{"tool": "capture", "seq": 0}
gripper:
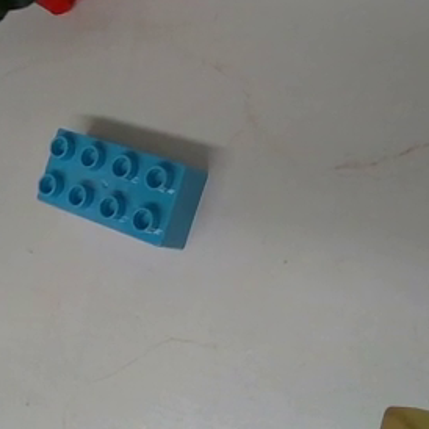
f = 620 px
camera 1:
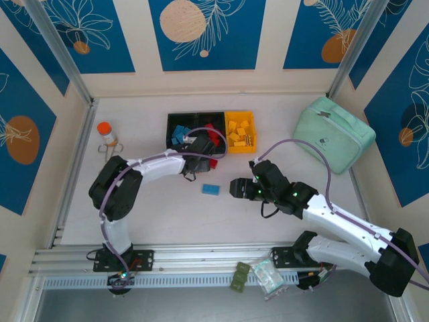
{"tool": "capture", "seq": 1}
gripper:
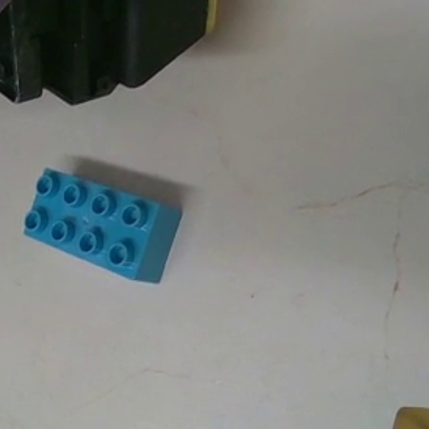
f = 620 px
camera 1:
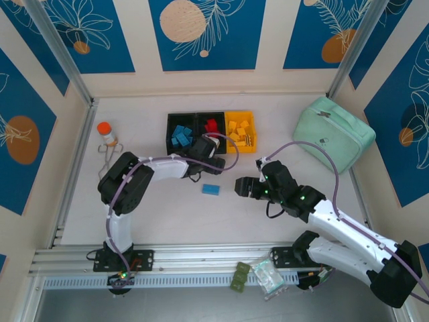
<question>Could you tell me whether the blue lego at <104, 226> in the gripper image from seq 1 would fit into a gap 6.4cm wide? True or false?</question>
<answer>True</answer>
